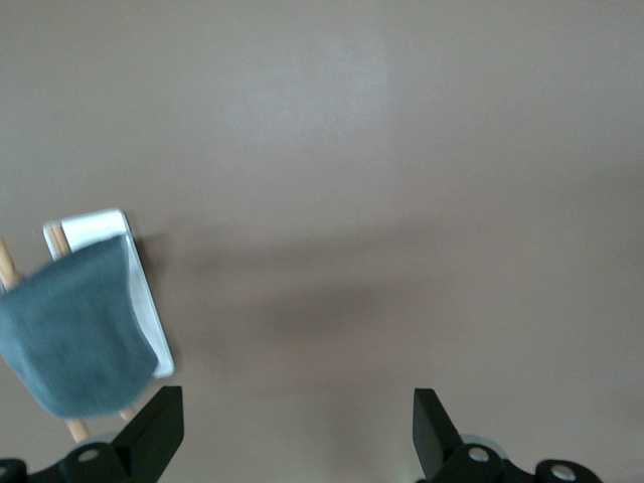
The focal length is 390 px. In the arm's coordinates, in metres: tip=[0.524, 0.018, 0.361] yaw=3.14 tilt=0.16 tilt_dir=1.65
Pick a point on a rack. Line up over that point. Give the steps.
Rack: at (148, 302)
Spot straight below the gripper: (313, 225)
Gap right in the image ~ -0.227 m
Gap up in the image ~ -0.098 m
Image right, in the arm's axes = (cos(yaw), sin(yaw)) = (cos(3.14), sin(3.14)) = (-1.000, 0.002)
Image up, in the arm's axes = (-sin(yaw), cos(yaw)) = (-0.002, -1.000)
Move = gap right * image right + gap up * image up = -0.227 * (-1.000, 0.002) + (-0.098) * (-0.002, -1.000) = (0.227, 0.098) m
Target = tip + move = (0.524, 0.018) + (0.227, 0.098) = (0.751, 0.116) m
Length of the move = sqrt(0.227**2 + 0.098**2) = 0.247 m
Lined up before the move (within 0.02 m)? 0.247 >= 0.02, so no
